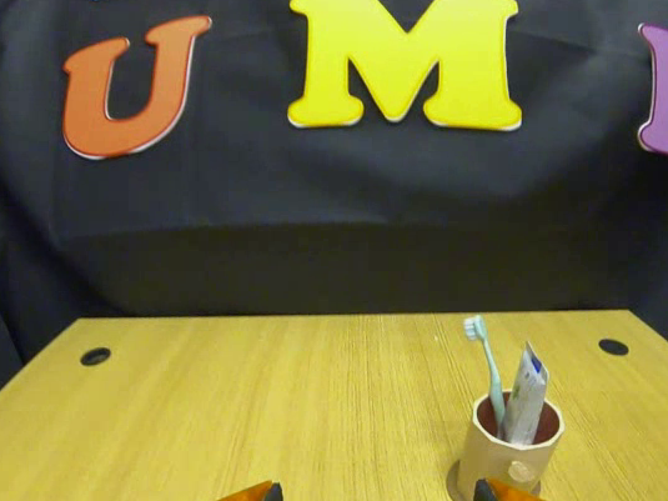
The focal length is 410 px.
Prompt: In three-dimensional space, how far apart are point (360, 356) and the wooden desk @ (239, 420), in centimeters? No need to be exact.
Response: Straight line: 19 centimeters.

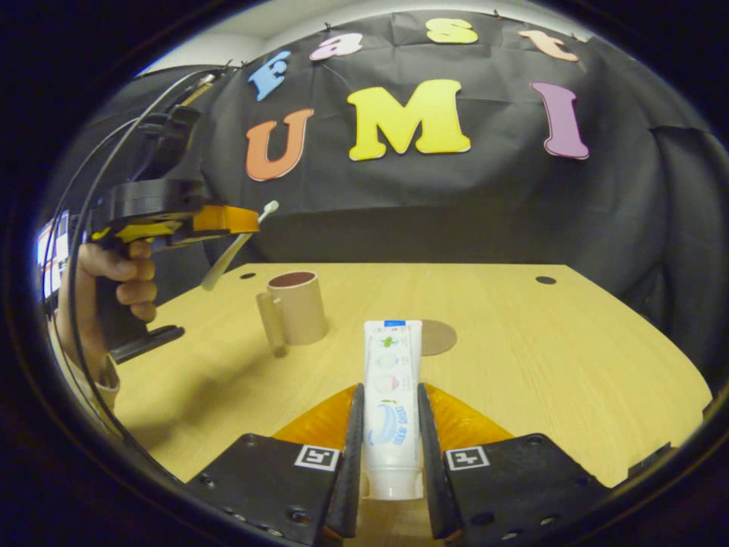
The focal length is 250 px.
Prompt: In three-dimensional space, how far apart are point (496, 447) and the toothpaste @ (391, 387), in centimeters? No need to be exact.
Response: Straight line: 7 centimeters.

